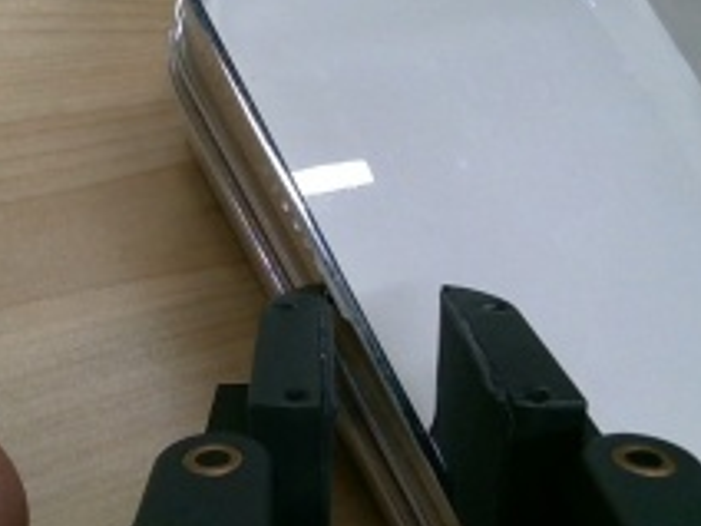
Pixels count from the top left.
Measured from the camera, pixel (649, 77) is 20.3 cm away.
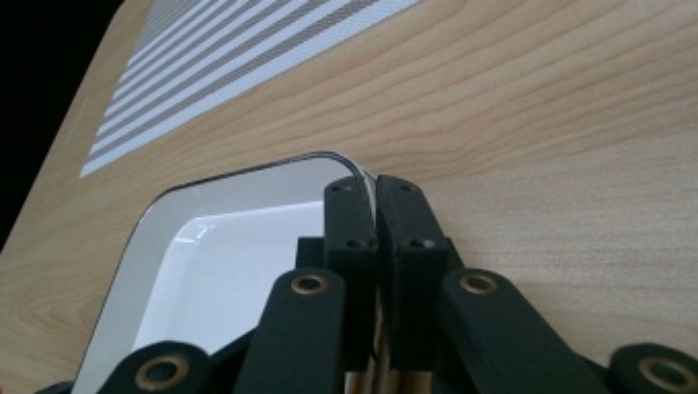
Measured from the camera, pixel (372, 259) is 7.8 cm away.
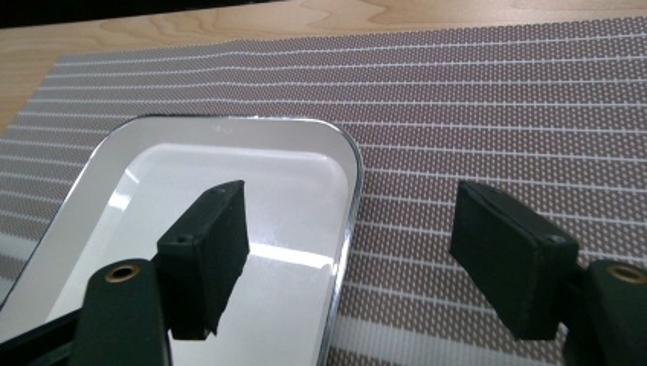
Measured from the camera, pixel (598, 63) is 14.2 cm away.
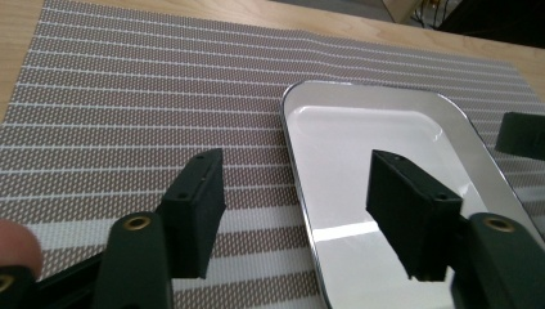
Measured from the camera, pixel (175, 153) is 14.9 cm away.
